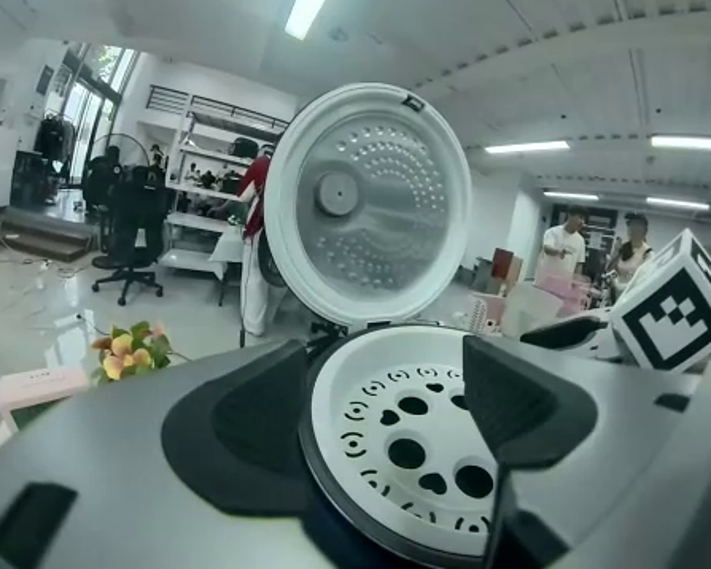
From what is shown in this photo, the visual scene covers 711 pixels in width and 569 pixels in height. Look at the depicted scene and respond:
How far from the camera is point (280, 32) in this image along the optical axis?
1622 millimetres

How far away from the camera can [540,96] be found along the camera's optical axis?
1662mm

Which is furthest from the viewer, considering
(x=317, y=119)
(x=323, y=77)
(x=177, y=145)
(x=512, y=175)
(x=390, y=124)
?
(x=512, y=175)

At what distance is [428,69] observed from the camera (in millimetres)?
1879

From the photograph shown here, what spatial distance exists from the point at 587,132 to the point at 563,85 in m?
1.20

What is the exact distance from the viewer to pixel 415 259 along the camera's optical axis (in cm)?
29.5

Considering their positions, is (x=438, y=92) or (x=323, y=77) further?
(x=323, y=77)

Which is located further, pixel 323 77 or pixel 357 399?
pixel 323 77

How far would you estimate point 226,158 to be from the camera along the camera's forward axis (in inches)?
90.38

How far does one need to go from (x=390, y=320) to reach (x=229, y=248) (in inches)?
88.65

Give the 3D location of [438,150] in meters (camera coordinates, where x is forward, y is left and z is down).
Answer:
(0.257, -0.103, -0.167)

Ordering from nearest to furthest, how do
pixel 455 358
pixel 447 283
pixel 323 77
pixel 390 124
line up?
pixel 390 124
pixel 455 358
pixel 447 283
pixel 323 77

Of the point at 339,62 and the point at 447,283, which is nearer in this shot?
the point at 447,283

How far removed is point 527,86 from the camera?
159.9 cm

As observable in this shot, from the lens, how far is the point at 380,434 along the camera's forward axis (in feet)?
0.58

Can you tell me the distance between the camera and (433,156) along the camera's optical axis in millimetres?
259

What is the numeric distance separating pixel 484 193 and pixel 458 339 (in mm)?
5593

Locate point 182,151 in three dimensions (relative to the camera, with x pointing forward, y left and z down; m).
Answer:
(2.224, 2.071, -1.398)

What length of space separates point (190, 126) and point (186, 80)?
1.61m

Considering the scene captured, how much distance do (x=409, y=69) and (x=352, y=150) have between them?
9.614 ft

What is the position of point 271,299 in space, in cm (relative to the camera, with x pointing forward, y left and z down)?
(214.0, 74.3, 14.7)

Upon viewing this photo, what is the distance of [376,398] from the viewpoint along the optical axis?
0.21 meters

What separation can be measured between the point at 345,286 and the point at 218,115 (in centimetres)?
301.8
